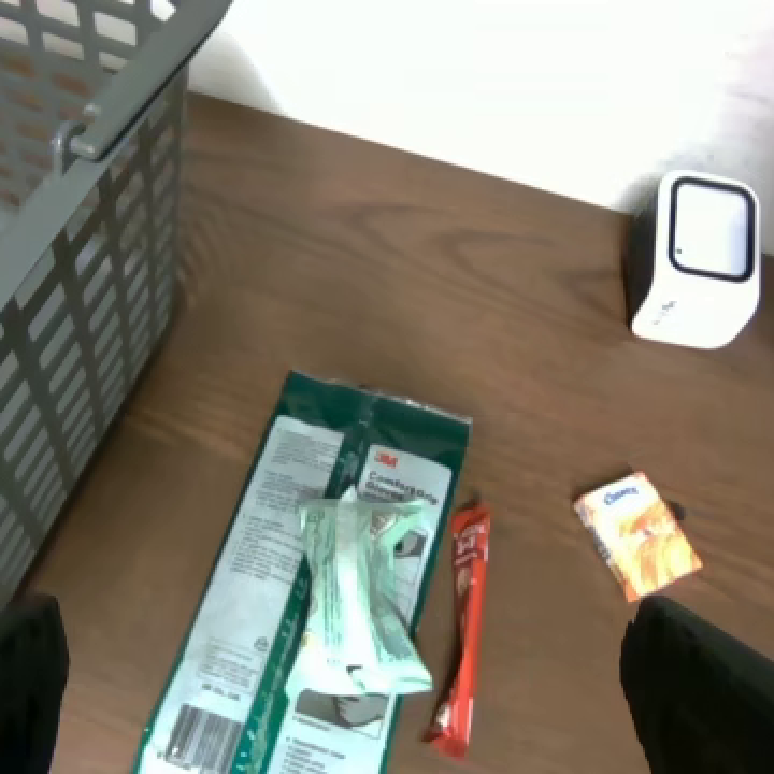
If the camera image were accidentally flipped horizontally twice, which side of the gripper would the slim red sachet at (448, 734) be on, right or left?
Right.
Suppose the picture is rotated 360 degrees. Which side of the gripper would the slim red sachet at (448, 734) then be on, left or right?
Right.
